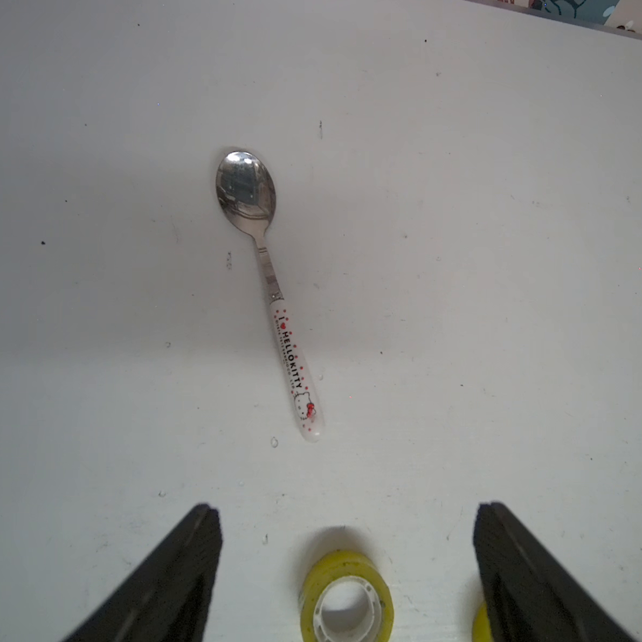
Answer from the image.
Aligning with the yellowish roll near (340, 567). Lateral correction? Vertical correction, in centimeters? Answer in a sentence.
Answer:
To face the yellowish roll near (340, 567) head-on, the hand should translate 0.5cm to the left and 11.3cm down.
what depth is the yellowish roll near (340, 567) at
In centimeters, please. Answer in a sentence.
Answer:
From the lens, the yellowish roll near (340, 567) is about 19.4cm away.
